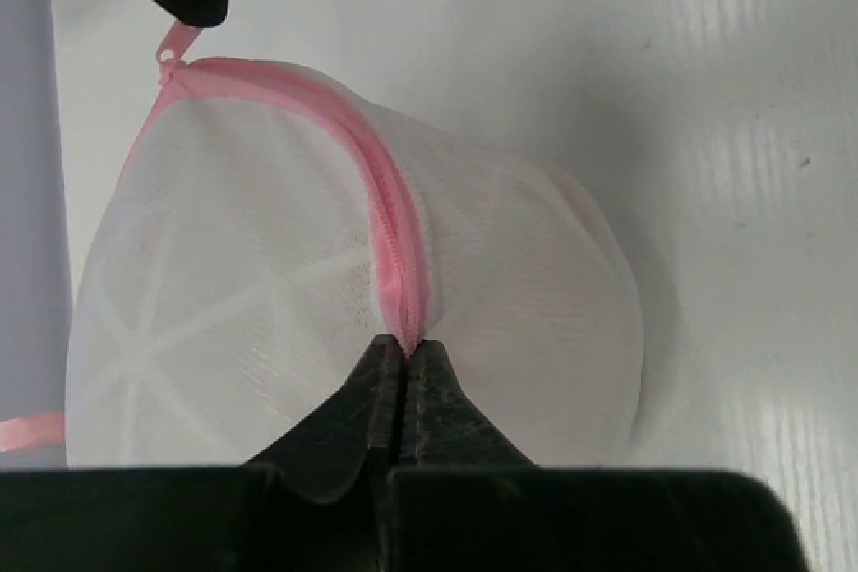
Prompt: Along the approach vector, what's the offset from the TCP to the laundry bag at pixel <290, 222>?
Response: 4.0 cm

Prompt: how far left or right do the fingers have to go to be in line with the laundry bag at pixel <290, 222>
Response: left by 3.3 cm

